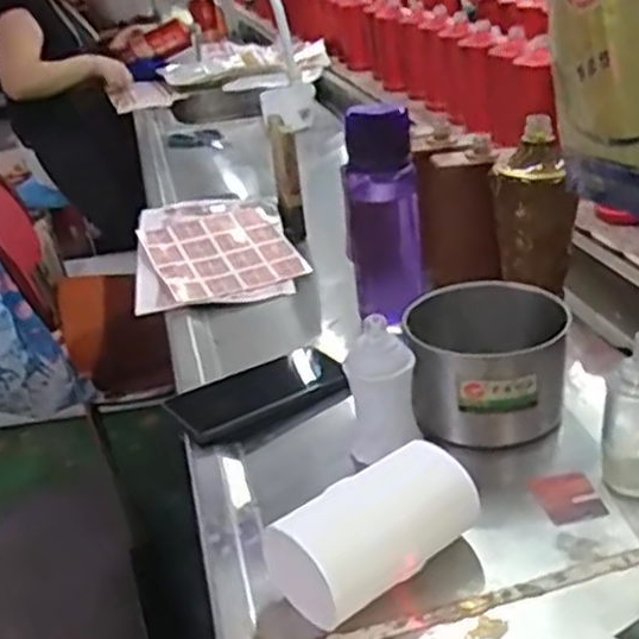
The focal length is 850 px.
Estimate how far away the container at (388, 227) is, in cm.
86.7
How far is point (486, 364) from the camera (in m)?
0.680
